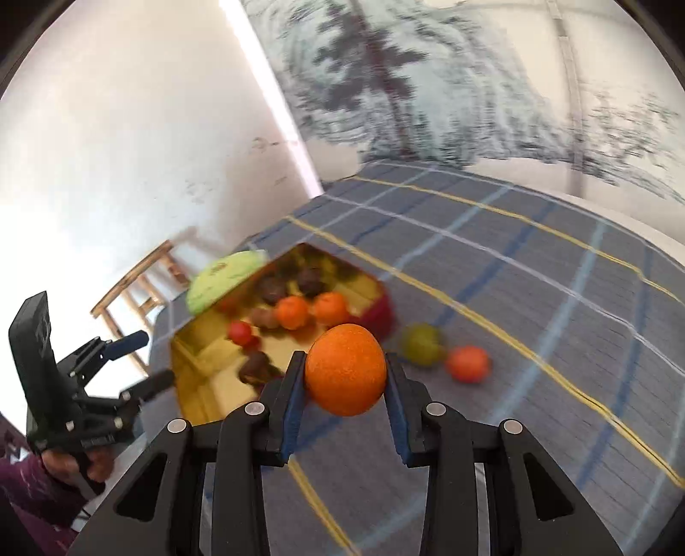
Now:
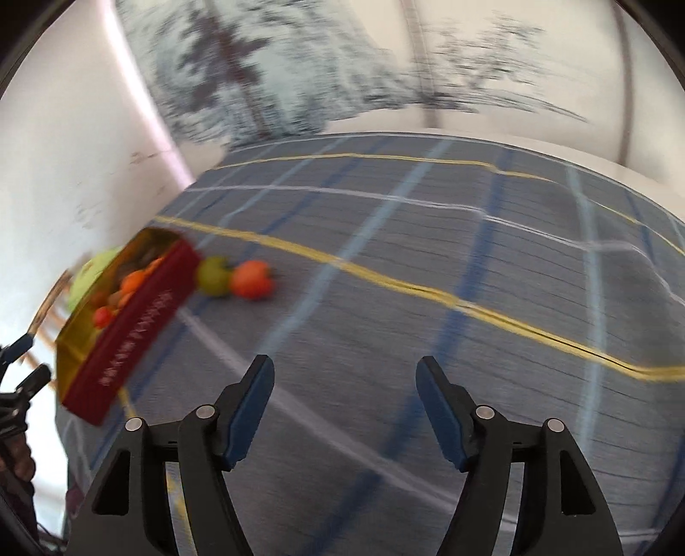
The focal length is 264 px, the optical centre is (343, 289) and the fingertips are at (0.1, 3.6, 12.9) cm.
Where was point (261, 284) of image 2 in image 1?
[480, 371]
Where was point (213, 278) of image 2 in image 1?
[427, 351]
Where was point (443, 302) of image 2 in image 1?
[603, 415]
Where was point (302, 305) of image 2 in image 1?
[510, 398]
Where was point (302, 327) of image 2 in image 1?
[510, 420]
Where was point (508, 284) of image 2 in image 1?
[639, 405]
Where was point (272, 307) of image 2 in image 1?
[484, 394]
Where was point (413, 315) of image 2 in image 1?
[585, 423]
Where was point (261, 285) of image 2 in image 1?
[480, 372]
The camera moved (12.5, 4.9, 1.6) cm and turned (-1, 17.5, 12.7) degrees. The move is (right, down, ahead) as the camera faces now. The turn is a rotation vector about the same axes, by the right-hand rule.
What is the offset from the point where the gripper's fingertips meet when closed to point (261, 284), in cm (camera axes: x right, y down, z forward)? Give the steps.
Match in image 1: (480, 371)
Lens distortion: too large to triangulate
Depth ≈ 19.7 cm
Right of the camera ≈ -6.3 cm
Down from the camera ≈ -0.4 cm
From the fingertips = (right, down, depth) - fingertips = (-6.3, -0.4, 19.7) - (0.1, 3.6, 12.9) = (-6.4, -4.0, 6.8) cm
Between the fingers? no
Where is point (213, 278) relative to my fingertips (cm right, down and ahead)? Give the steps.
Match in image 1: (427, 351)
Lens distortion: too large to triangulate
Depth ≈ 20.6 cm
Right of the camera ≈ -11.1 cm
Down from the camera ≈ -0.9 cm
From the fingertips = (right, down, depth) - fingertips = (-11.1, -0.9, 20.6) - (0.1, 3.6, 12.9) = (-11.2, -4.5, 7.7) cm
Between the fingers? no
